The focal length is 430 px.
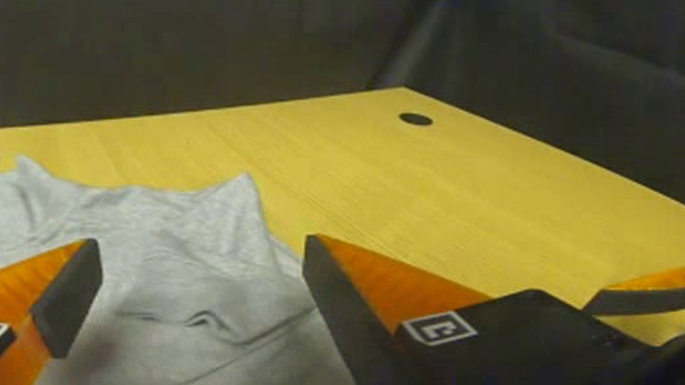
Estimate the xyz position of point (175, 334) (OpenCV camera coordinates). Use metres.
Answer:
(-0.084, 0.095, 0.211)

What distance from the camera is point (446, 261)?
34.4cm

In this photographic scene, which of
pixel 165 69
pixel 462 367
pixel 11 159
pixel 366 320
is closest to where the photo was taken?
pixel 462 367

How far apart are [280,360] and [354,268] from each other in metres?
0.125

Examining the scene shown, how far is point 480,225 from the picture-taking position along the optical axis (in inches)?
15.91

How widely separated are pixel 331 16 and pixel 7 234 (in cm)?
54.7

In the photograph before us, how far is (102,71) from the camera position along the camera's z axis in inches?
15.64

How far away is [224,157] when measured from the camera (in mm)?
431

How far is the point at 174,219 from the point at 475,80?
65.9cm

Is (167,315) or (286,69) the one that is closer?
(167,315)

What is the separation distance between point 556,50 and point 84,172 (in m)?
0.803

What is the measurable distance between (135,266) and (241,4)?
40.1 cm

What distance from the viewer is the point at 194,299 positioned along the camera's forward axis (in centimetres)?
23.2

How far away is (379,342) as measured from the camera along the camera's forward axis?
0.095m

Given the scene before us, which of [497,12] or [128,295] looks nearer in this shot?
[128,295]

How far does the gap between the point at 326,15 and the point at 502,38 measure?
1.135ft

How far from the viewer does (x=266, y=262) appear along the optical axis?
27.8 centimetres

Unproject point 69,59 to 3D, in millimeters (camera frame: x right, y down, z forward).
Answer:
(-293, -157, 360)

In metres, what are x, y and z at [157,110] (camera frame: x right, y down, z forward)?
(-0.233, -0.115, 0.481)

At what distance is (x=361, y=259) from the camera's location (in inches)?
5.31

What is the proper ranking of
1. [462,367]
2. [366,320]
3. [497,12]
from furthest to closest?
[497,12] > [366,320] > [462,367]

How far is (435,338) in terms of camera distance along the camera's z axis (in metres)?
0.085

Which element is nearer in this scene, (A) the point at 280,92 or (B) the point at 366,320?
(B) the point at 366,320
